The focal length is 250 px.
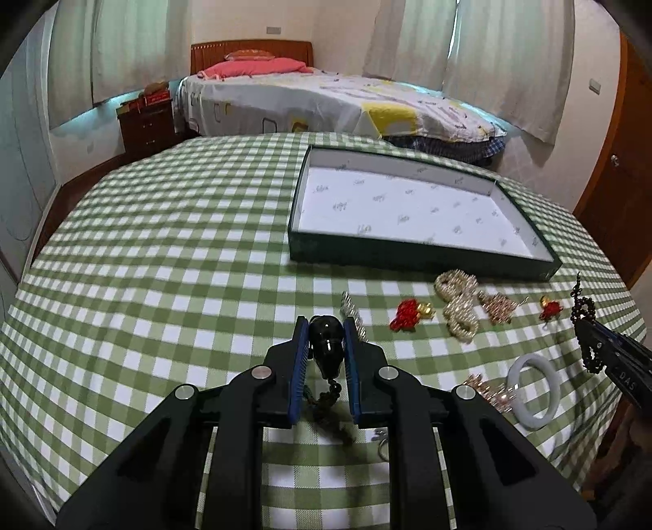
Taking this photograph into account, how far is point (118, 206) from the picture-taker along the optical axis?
265mm

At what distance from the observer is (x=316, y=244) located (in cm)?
19.9

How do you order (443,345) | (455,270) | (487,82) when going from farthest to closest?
(487,82), (455,270), (443,345)

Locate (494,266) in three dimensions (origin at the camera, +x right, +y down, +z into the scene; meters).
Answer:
(0.172, 0.003, 0.218)

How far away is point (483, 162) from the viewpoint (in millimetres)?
1383

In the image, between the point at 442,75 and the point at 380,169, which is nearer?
the point at 380,169

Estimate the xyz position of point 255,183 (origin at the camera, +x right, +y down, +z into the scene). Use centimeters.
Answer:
(-9.6, -10.7, 31.7)

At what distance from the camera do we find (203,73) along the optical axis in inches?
56.76

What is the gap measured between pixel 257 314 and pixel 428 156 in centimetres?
43.8

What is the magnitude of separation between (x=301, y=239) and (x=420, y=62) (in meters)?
2.020

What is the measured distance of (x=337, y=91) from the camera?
64.9cm

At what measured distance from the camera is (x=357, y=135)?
548 mm

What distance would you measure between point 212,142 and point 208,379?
456 millimetres

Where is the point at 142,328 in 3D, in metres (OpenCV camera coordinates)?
(-0.146, 0.052, 0.154)

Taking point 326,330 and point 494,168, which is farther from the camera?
point 494,168

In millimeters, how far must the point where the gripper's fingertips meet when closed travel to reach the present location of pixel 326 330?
18

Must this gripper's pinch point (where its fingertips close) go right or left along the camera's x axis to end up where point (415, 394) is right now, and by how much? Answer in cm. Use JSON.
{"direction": "right", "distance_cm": 2.7}

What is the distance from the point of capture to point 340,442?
12.1 cm

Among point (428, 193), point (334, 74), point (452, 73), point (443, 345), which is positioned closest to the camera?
point (443, 345)

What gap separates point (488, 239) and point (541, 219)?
0.822 ft

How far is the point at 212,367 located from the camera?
0.145m

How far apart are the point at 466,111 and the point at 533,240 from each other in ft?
4.666

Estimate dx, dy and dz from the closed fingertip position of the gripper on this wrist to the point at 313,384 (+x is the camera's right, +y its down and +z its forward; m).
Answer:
(-0.009, 0.042, 0.016)

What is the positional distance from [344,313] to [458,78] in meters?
1.954

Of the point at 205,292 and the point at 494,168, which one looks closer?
the point at 205,292

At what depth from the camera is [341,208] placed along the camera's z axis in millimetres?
284

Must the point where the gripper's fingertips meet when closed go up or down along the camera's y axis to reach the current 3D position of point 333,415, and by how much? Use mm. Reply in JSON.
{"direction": "down", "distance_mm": 58}
